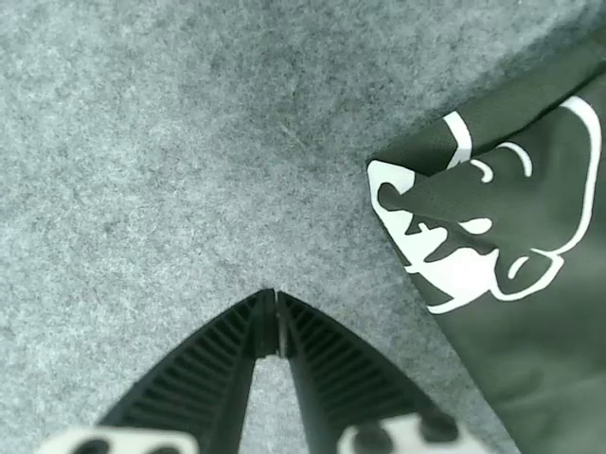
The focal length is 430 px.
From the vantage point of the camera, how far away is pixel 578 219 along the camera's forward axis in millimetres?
155

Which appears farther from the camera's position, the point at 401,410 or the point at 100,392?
the point at 100,392

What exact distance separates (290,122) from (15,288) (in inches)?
5.70

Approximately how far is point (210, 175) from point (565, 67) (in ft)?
0.456

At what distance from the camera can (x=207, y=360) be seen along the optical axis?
0.098 meters

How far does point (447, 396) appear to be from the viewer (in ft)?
0.694

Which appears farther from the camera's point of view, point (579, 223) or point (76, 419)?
point (76, 419)

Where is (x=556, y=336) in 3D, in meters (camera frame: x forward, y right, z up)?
(0.171, 0.104, -0.045)

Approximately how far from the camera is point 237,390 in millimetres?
97

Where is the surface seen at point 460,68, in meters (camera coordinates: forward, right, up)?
(0.166, 0.064, 0.059)

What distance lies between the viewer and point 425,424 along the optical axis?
0.257 feet

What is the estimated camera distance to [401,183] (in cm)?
15.6

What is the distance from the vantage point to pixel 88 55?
169 mm

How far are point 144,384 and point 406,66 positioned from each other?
142 mm

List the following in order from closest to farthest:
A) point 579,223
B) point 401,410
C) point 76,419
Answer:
point 401,410 < point 579,223 < point 76,419

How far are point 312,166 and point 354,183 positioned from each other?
19 millimetres

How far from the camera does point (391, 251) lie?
188mm

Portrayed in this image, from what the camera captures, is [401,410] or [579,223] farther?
[579,223]

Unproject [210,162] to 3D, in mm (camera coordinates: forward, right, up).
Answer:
(179, -35, 25)

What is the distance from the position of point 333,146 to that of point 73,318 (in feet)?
0.465

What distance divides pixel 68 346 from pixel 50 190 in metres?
0.074

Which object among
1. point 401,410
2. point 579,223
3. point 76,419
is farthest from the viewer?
point 76,419

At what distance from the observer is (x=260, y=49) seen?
0.547ft
